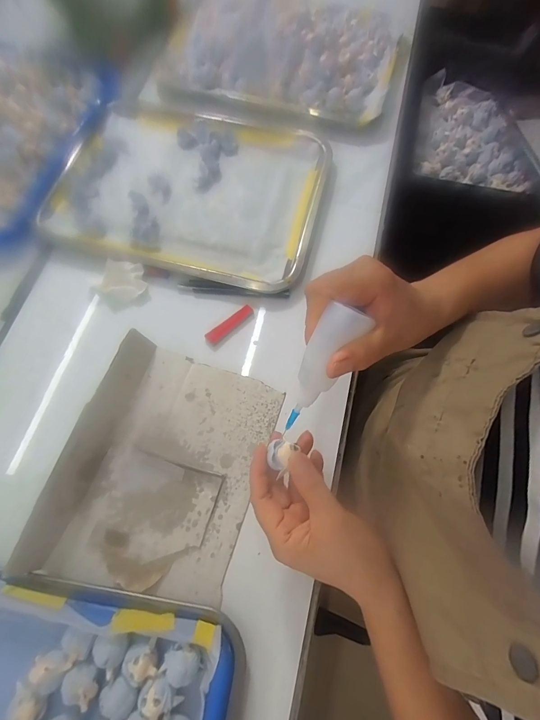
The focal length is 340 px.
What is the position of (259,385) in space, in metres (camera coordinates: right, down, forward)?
(-0.012, 0.028, 0.373)

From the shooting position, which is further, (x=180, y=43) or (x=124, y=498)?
(x=180, y=43)

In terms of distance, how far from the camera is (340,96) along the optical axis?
19.94 inches

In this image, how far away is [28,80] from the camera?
471mm

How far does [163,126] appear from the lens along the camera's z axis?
19.66 inches

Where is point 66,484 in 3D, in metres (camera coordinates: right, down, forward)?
(-0.194, 0.119, 0.322)

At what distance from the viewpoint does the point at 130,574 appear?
307 mm

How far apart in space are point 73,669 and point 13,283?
405 millimetres

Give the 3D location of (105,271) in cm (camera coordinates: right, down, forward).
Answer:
(-19.8, -10.6, 40.6)

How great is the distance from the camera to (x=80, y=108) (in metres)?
0.486

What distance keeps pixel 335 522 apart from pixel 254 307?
0.822 feet

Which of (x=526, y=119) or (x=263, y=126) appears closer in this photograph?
(x=263, y=126)

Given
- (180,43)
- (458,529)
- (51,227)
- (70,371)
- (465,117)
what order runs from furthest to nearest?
(465,117)
(180,43)
(51,227)
(70,371)
(458,529)

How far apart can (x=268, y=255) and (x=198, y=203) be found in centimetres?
12.2

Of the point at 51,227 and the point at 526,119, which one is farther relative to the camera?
the point at 526,119

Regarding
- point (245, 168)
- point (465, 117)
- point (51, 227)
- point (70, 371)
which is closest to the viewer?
point (70, 371)

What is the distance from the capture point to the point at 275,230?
442 mm

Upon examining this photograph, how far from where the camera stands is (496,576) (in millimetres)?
190

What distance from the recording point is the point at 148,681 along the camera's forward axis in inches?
10.58

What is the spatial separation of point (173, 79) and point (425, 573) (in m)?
0.683

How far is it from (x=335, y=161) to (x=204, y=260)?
0.786ft

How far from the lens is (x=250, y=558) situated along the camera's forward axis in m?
0.321

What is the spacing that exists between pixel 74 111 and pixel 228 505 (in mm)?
569
